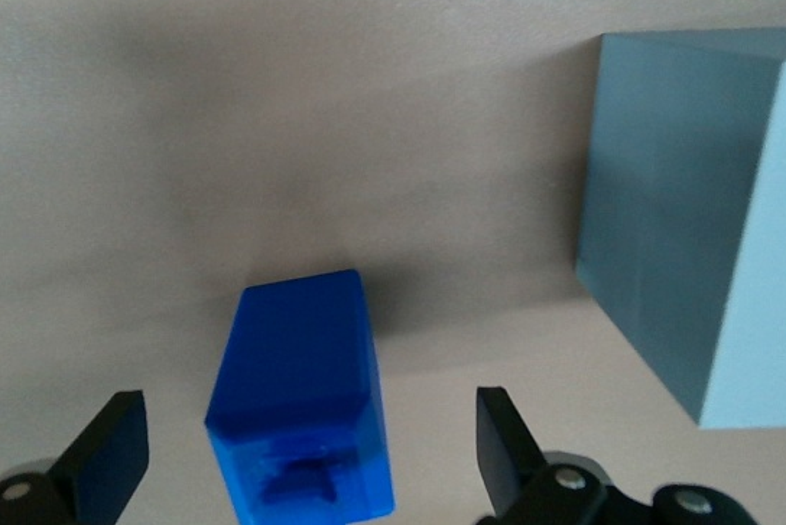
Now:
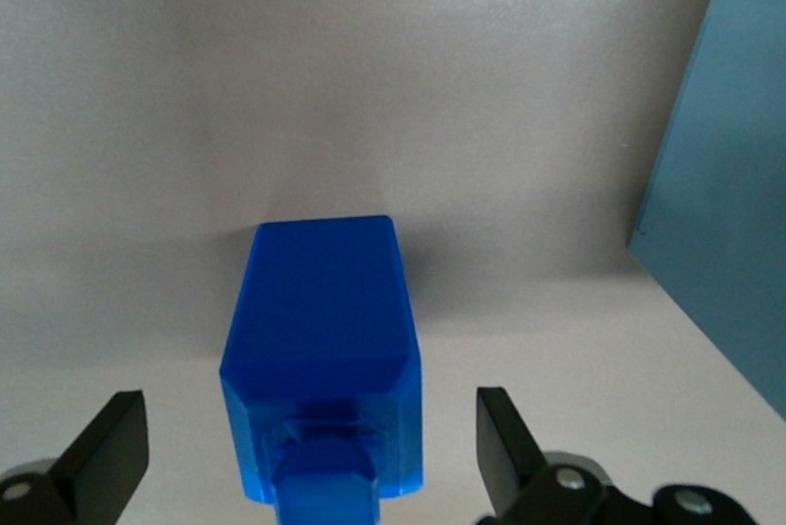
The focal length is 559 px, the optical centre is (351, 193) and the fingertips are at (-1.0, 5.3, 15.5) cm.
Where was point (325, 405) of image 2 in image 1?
[297, 443]
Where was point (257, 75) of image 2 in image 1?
[224, 163]
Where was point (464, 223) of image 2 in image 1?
[423, 268]
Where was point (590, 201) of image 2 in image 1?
[532, 236]
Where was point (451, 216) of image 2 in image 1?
[411, 261]
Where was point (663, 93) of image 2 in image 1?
[577, 137]
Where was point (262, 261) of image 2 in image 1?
[242, 321]
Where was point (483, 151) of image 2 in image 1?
[428, 204]
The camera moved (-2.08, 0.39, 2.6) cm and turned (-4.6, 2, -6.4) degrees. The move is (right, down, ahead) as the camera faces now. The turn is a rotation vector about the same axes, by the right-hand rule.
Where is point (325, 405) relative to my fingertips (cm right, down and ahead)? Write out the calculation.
Same point in image 1: (297, 443)
Lens distortion: small
With the camera's turn undone = (297, 443) rotated by (4.6, -2, 6.4) degrees = (255, 384)
Disparity in x = 255 − 325 = -70 px
Pixels from centre = 255 − 351 = -96 px
Depth = (focal length × move right − pixels from centre × move ahead) / disparity = (559 × (-2.08) − (-96) × 2.6) / (-70) = (-1162.72 − (-249.6)) / (-70) = -913.12 / (-70) = 13.0 cm
Right of the camera = (x − centre x) × depth / focal length = (325 − 351) × 13.0 / 559 = -0.6 cm
Down from the camera = (y − centre y) × depth / focal length = (405 − 193) × 13.0 / 559 = 4.9 cm
Offset = (right, down, depth) − fingertips = (-0.6, 4.9, 13.0) − (-1.0, 5.3, 15.5) = (0.4, -0.4, -2.5) cm
Between the fingers? yes
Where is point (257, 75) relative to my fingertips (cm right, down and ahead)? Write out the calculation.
Same point in image 1: (224, 163)
Lens distortion: small
With the camera's turn undone = (224, 163) rotated by (4.6, -2, 6.4) degrees = (209, 102)
Disparity in x = 209 − 257 = -48 px
Pixels from centre = 209 − 351 = -142 px
Depth = (focal length × move right − pixels from centre × move ahead) / disparity = (559 × (-2.08) − (-142) × 2.6) / (-48) = (-1162.72 − (-369.2)) / (-48) = -793.52 / (-48) = 16.5 cm
Right of the camera = (x − centre x) × depth / focal length = (257 − 351) × 16.5 / 559 = -2.8 cm
Down from the camera = (y − centre y) × depth / focal length = (75 − 193) × 16.5 / 559 = -3.5 cm
Offset = (right, down, depth) − fingertips = (-2.8, -3.5, 16.5) − (-1.0, 5.3, 15.5) = (-1.8, -8.8, 1.0) cm
Between the fingers? no
